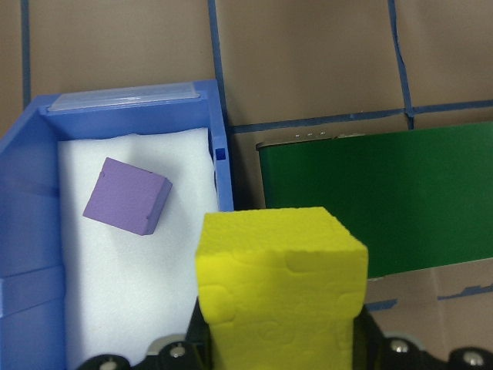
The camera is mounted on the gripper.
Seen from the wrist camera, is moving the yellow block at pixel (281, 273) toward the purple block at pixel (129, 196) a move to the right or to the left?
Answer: Left.
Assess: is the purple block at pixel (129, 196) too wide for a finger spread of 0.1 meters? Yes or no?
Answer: No.
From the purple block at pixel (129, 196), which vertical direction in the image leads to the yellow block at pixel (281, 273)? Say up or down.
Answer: Down.
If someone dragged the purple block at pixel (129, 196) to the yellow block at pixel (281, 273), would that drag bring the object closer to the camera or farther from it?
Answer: Closer.
